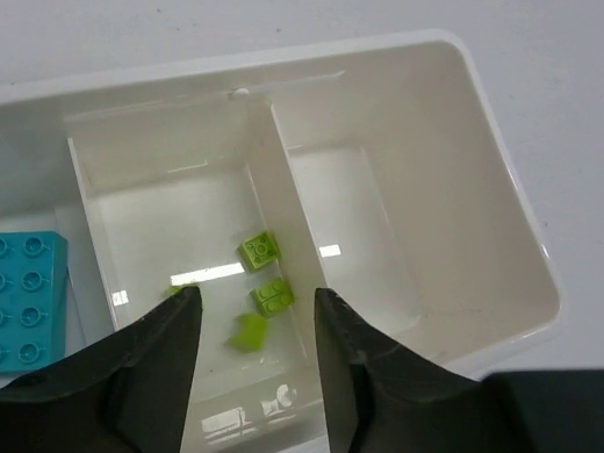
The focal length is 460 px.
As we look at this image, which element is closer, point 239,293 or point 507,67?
point 239,293

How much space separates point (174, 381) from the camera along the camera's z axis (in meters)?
0.110

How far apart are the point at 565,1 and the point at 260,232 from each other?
12.78 inches

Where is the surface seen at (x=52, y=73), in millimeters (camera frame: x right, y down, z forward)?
(-141, -86, 253)

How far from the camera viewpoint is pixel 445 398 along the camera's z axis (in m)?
0.041

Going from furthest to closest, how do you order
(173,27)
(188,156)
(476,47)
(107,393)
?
1. (476,47)
2. (173,27)
3. (188,156)
4. (107,393)

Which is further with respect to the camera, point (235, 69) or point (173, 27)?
point (173, 27)

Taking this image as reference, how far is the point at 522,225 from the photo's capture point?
0.657ft

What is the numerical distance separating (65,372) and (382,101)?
210 mm

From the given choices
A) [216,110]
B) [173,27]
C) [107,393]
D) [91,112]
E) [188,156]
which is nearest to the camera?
[107,393]

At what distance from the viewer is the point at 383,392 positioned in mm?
64

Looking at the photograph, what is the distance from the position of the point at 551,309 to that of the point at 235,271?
151mm

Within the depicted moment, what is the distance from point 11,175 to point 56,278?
50mm

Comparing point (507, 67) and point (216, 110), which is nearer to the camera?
point (216, 110)

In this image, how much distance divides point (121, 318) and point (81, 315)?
0.070 ft

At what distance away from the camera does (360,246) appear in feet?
0.895

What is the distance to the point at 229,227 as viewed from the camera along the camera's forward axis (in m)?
0.252

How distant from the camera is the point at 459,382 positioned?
0.072m

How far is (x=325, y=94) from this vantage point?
0.221 meters

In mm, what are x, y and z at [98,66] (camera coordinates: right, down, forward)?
(-118, -92, 261)

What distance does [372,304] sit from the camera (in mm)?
265

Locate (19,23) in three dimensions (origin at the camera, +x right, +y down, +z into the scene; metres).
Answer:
(-0.161, -0.116, 0.255)

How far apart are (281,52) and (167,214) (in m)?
0.108
